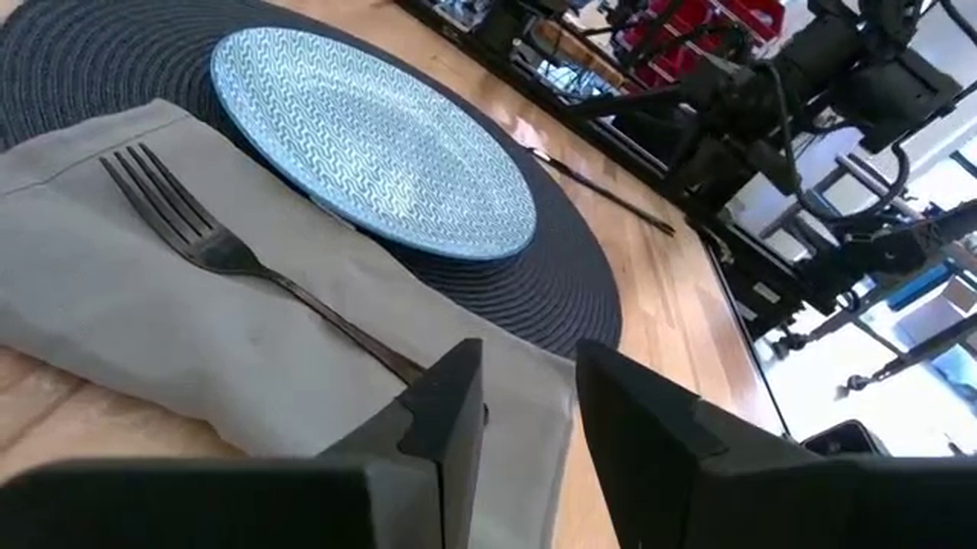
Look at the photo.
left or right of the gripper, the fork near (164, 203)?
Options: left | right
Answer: left
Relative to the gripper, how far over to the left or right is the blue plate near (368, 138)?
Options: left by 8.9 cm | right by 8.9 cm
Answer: left by 8.9 cm
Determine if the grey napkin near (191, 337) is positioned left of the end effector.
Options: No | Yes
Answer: Yes
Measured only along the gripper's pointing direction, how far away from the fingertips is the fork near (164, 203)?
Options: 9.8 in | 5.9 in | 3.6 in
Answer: 3.6 in
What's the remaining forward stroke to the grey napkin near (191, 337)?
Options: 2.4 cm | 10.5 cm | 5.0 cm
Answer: 5.0 cm
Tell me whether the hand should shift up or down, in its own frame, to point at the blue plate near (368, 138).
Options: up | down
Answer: up
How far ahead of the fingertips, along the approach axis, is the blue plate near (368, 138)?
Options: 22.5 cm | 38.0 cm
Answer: 22.5 cm
